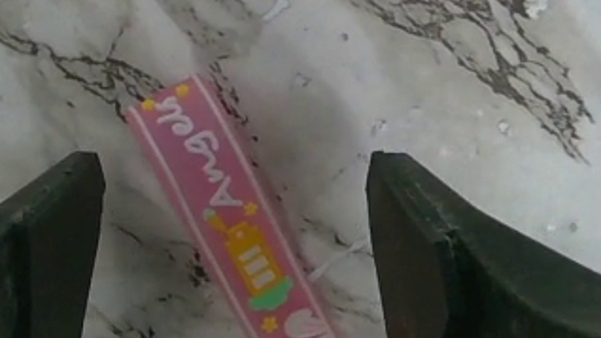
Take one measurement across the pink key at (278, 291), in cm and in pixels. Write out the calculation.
Real span ~ 1.8 cm
Endpoints: (236, 315), (305, 276)
Apparent span = sqrt((305 - 236)**2 + (315 - 276)**2) = 79 px
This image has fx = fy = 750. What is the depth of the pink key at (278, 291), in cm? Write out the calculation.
Distance = focal length * real span / apparent span = 750 * 1.8 / 79 = 17.1 cm
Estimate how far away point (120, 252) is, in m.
0.170
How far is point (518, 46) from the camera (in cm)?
17.0
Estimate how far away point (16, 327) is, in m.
0.095
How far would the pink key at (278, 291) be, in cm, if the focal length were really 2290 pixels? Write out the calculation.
Distance = focal length * real span / apparent span = 2290 * 1.8 / 79 = 52.2 cm
